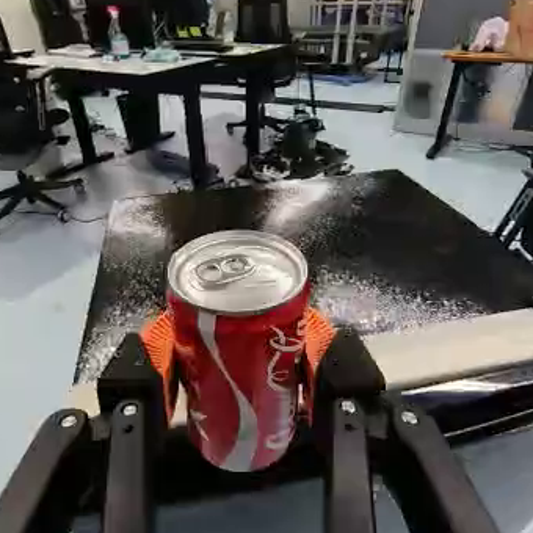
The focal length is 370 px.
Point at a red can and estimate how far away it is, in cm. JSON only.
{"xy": [251, 395], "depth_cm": 15.3}
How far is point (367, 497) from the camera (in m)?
0.098
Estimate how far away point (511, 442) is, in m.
0.286
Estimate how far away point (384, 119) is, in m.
3.789
